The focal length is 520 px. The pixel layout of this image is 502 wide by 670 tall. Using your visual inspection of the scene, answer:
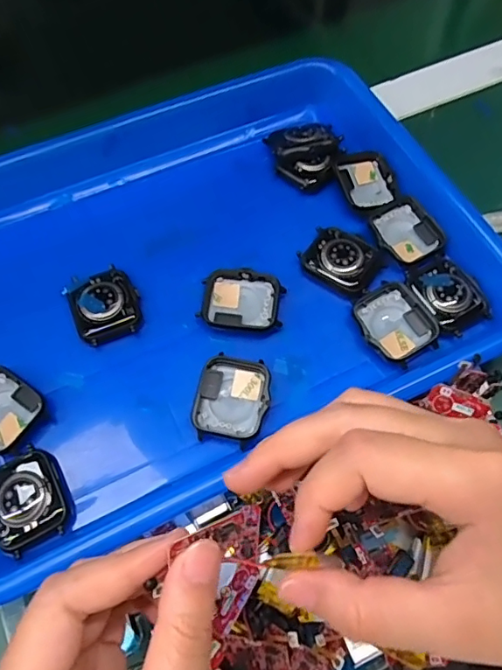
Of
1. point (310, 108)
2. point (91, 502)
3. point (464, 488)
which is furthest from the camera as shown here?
point (310, 108)

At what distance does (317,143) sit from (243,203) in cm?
6.1

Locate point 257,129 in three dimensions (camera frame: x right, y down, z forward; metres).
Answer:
(0.005, -0.151, 0.383)

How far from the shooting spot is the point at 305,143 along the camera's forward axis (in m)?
0.335

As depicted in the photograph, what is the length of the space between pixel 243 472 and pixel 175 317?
13.3cm

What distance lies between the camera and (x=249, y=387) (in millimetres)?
281

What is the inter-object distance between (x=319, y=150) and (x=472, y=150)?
180 millimetres

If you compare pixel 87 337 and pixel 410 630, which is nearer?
pixel 410 630

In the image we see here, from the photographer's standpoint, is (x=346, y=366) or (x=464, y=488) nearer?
(x=464, y=488)

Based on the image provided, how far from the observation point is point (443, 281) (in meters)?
0.300

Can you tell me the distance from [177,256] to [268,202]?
0.070 m

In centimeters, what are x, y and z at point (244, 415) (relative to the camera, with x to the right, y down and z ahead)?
(-0.3, 4.2, 27.3)

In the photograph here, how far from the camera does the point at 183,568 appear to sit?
0.161m

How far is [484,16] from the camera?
104.9 cm

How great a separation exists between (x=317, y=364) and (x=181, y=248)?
11.5 centimetres

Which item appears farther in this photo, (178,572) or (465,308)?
(465,308)

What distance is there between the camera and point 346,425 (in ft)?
0.599

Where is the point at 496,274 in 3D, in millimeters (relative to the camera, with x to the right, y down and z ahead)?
(140, -35, 298)

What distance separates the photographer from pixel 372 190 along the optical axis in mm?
344

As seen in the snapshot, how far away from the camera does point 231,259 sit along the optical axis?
32.4cm

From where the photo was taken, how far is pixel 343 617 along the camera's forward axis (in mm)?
161

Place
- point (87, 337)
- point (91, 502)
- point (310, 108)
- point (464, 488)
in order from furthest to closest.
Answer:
1. point (310, 108)
2. point (87, 337)
3. point (91, 502)
4. point (464, 488)

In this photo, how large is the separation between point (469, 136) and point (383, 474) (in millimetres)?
378
